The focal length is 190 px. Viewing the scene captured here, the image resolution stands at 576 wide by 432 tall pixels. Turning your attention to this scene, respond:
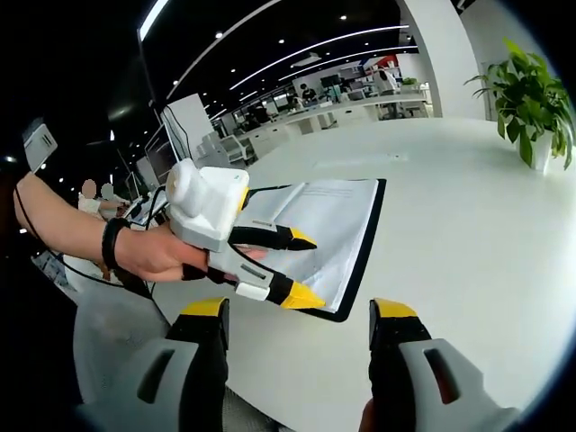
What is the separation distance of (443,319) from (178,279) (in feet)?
0.99

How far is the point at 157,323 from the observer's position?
0.855 ft

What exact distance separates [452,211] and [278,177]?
52.2cm

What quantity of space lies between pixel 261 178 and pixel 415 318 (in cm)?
67.6

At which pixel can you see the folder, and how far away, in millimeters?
(364, 243), 263 millimeters

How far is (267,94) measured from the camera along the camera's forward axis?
15.714ft

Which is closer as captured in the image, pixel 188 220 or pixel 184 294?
pixel 188 220

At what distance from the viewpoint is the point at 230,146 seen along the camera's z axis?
3147 mm

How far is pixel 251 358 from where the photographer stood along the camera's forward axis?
176mm

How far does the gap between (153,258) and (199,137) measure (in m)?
4.75

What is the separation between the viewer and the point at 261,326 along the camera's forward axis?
212 mm

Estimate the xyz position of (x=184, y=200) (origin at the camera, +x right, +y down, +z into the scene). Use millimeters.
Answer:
(-88, -16, 133)

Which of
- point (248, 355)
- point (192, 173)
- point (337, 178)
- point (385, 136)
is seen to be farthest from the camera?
point (385, 136)

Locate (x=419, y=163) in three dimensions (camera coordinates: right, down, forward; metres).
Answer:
(0.312, -0.142, 0.387)

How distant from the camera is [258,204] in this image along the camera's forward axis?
1.645ft

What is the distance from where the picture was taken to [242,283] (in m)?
0.17

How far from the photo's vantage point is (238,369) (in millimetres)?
166

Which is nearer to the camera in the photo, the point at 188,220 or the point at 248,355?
the point at 188,220
